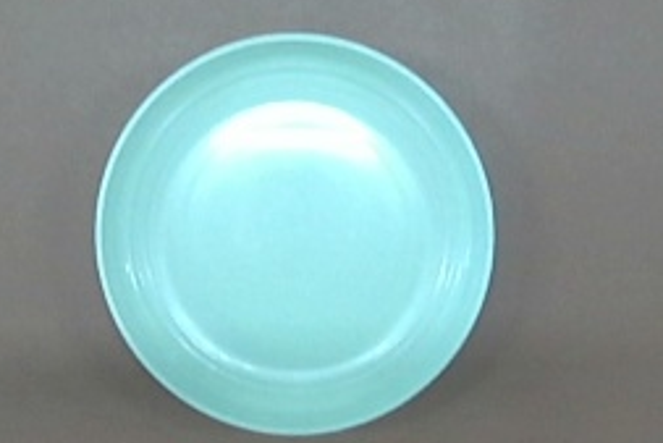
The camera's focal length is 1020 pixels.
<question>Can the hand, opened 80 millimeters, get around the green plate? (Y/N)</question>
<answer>N</answer>
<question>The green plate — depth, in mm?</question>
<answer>about 515 millimeters</answer>
